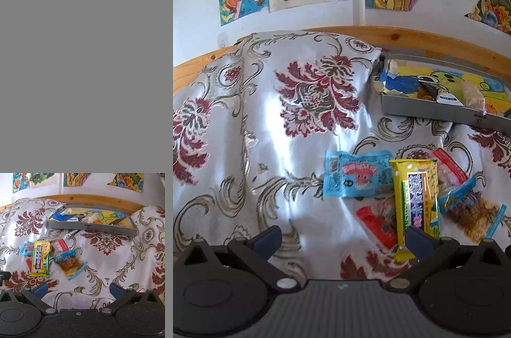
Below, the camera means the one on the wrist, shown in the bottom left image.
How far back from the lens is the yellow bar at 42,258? 0.255 meters, roughly.
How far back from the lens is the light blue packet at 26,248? 0.297 meters, roughly.
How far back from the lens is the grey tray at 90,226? 0.333 meters, roughly.
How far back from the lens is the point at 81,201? 0.513 meters, roughly.
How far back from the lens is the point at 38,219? 0.380 meters, roughly.
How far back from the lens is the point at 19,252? 0.292 meters, roughly.
